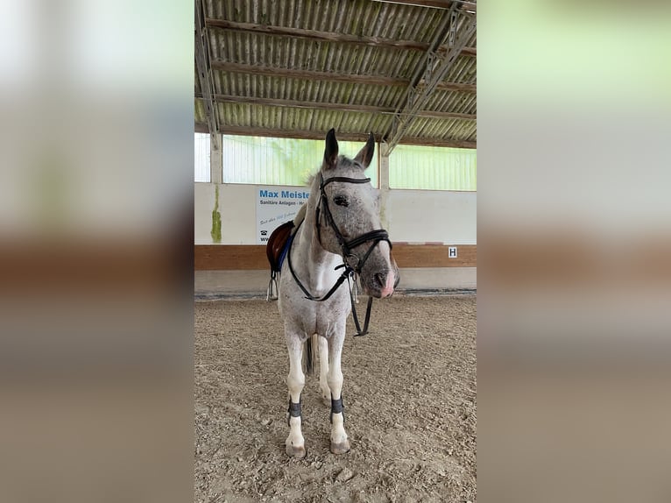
In the real world, how wide is the horse seen at x=322, y=281? 71 cm
How far does the horse seen at x=322, y=281 lie from the point of view of this shot? 259 cm
